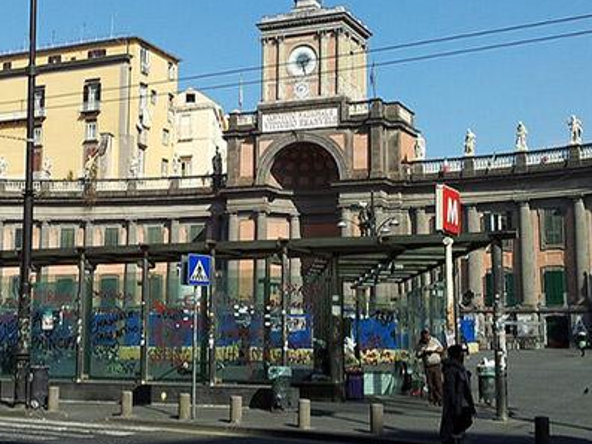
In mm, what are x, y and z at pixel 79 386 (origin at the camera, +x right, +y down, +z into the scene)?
(-5294, 4038, 22298)

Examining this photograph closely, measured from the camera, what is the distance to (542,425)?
14859 mm

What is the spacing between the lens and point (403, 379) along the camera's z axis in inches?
957

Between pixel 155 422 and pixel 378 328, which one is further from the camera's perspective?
pixel 378 328

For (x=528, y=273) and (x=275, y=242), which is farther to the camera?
(x=528, y=273)

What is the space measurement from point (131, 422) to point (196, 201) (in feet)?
161

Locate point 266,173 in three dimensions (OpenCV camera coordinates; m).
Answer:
(-2.06, -3.32, 63.36)

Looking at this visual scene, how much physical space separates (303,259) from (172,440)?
400 inches

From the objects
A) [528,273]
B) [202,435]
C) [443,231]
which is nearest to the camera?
[202,435]

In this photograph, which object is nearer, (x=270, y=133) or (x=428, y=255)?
(x=428, y=255)

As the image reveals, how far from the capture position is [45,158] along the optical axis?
242ft

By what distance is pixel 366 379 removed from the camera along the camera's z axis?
900 inches

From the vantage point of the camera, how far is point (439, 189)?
809 inches

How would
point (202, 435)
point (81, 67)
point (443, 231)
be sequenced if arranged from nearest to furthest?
1. point (202, 435)
2. point (443, 231)
3. point (81, 67)

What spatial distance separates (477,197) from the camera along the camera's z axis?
6138cm

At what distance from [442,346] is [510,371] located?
14.0 m

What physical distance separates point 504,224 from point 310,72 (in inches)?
654

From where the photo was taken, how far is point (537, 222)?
60.0 meters

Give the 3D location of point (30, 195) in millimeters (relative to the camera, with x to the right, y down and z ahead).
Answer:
(-5984, -593, 20493)

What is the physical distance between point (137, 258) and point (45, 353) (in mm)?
3564

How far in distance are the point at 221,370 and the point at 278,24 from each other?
1833 inches

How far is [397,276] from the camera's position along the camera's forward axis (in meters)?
27.8

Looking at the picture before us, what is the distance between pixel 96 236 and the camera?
2688 inches
